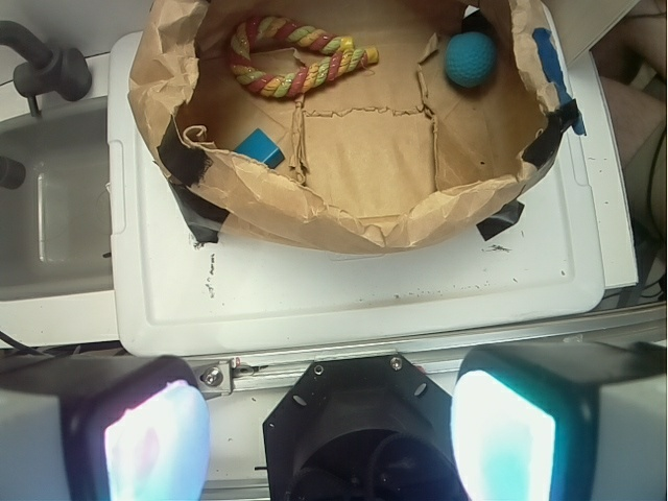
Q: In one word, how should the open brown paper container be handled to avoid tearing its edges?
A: Gently
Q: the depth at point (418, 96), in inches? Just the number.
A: 11.4
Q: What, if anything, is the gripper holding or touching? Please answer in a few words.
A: Nothing; it appears empty.
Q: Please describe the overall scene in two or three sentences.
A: An open brown paper container, secured with dark tape, rests on a white plastic surface and holds a twisted multicoloured loop, a textured blue ball and a small blue block. A grey sink with a dark faucet is visible on the left. Parts of the gripper, including two brightly glowing sections, appear along the bottom of the view.
